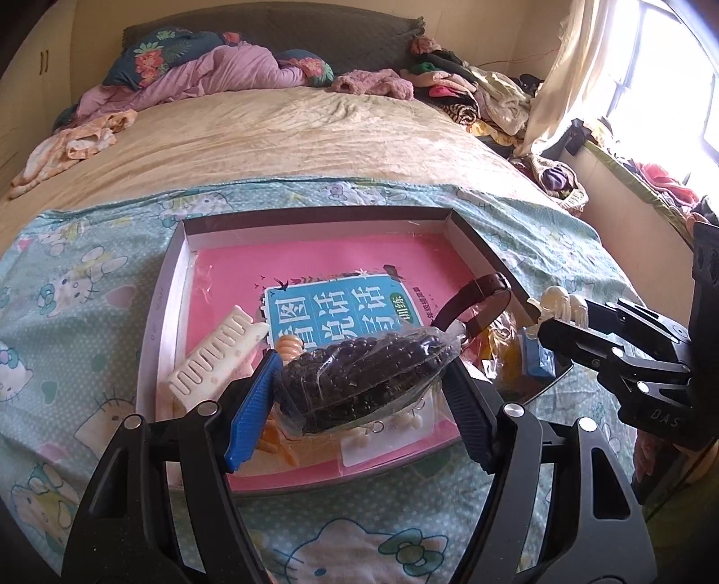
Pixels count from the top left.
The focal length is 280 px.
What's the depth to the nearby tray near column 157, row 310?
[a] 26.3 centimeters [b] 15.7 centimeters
b
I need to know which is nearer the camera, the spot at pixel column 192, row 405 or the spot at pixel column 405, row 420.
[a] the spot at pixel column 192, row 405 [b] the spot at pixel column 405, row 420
a
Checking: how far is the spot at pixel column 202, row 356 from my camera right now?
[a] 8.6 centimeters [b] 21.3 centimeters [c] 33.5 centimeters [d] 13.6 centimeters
d
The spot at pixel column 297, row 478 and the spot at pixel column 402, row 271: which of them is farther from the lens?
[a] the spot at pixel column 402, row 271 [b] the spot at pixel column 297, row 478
a
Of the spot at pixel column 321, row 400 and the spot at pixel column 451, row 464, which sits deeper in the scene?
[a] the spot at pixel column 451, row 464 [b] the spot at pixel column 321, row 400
a
